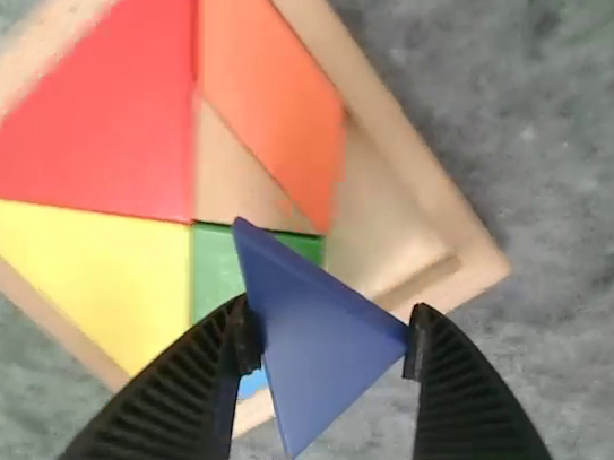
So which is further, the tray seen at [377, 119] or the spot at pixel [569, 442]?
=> spot at pixel [569, 442]
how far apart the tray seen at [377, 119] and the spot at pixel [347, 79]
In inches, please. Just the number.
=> 0.5
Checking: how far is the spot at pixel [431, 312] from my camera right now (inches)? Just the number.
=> 4.7
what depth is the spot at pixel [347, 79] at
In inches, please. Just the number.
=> 5.0
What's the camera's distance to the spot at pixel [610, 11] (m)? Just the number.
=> 0.117
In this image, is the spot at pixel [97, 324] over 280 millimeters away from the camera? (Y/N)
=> N
